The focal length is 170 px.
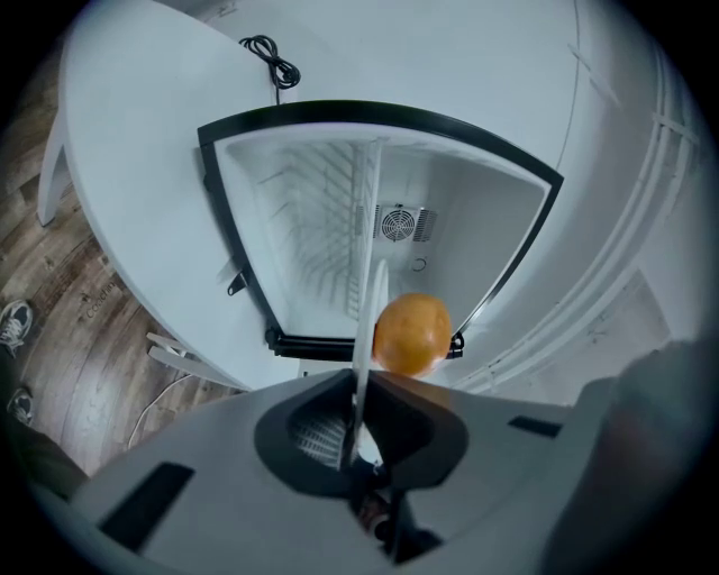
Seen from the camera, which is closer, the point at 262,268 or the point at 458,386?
the point at 262,268

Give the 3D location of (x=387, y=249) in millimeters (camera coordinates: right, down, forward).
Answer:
(74, -107, 456)

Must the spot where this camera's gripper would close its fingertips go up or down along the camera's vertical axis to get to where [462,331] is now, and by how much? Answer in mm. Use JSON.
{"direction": "down", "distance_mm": 54}

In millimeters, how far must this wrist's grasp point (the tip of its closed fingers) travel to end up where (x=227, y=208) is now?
237

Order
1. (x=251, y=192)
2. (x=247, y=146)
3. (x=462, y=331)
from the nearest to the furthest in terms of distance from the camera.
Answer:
(x=247, y=146), (x=251, y=192), (x=462, y=331)

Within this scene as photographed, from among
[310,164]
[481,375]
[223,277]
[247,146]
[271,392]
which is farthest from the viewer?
[481,375]

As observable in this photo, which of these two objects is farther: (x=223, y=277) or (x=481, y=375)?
(x=481, y=375)

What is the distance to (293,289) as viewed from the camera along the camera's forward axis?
40.9 cm

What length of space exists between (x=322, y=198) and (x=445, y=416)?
0.41 meters

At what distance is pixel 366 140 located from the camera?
15.8 centimetres

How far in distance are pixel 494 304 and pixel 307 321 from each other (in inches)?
69.22

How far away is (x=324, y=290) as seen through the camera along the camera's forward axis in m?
0.46

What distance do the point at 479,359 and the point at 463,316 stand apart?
258.8 cm

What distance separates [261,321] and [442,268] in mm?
465

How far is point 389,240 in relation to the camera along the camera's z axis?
436 mm

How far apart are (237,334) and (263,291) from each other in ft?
0.30

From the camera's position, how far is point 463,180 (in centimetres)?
30.8

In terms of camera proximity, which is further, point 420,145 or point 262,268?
point 262,268

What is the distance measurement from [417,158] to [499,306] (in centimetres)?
175.0

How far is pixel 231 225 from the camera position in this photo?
0.602 feet

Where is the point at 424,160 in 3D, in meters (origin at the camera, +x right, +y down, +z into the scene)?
(0.133, -0.269, 0.292)

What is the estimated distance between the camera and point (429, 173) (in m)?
0.31

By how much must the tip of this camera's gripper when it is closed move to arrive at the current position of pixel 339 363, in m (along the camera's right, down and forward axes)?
(-0.059, 0.135, 0.295)

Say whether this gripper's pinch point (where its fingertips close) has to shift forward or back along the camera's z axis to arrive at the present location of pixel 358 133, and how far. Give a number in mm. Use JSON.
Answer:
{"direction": "forward", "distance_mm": 21}

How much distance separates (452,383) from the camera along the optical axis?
8.507 feet

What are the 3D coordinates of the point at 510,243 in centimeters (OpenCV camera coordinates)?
(24.4, -7.4, 21.8)

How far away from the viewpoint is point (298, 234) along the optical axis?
15.80 inches
